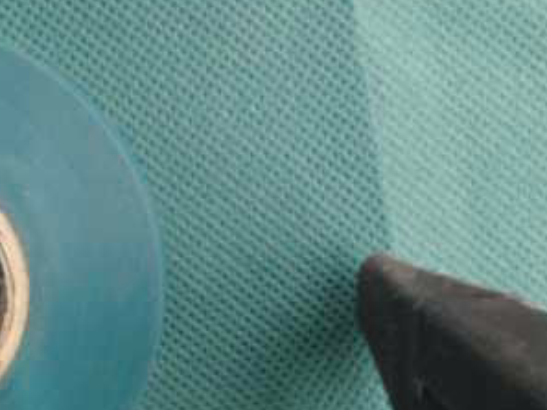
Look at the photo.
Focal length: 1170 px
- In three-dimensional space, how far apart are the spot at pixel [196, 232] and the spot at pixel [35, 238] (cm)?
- 2.8cm
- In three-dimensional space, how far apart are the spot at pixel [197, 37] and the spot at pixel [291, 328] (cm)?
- 4.4cm
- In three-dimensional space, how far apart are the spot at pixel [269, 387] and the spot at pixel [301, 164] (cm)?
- 3.3cm
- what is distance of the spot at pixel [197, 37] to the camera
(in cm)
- 16.8cm
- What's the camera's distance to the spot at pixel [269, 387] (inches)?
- 6.8in
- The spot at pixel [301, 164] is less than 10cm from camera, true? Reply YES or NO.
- NO
